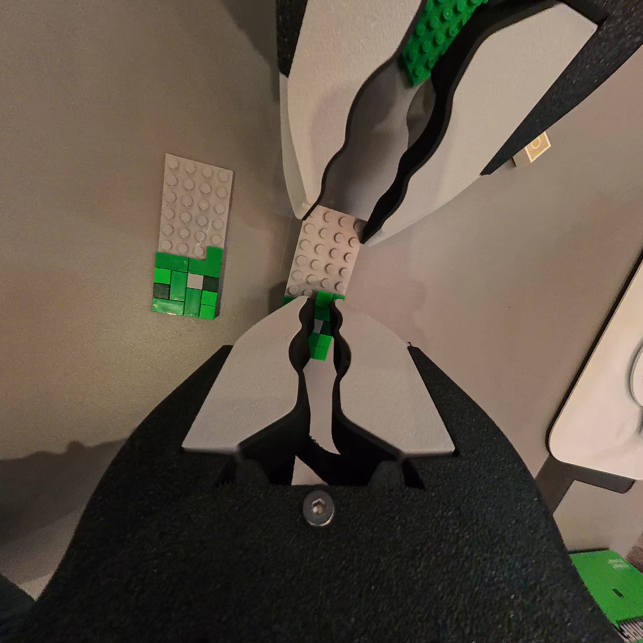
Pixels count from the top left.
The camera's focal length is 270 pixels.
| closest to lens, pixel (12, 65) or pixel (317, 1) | pixel (317, 1) |
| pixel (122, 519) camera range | 5.1 centimetres |
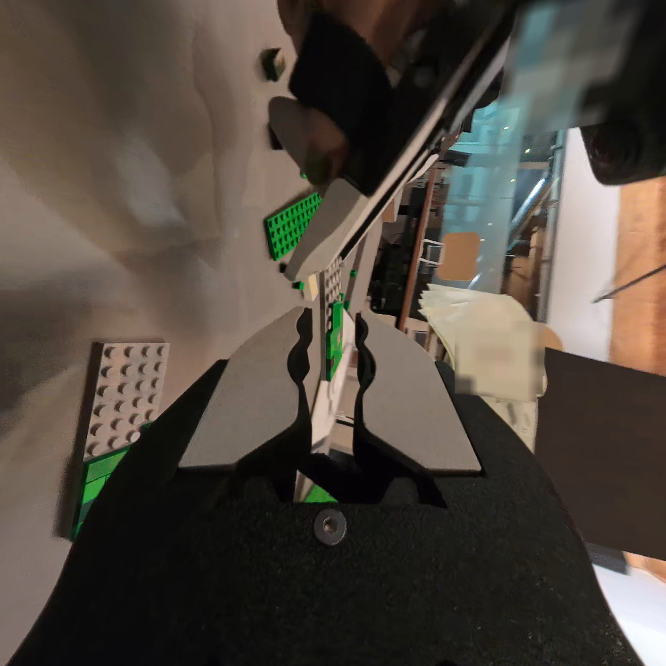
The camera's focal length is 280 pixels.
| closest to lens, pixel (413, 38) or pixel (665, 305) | pixel (413, 38) |
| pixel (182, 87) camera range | 12.6 centimetres |
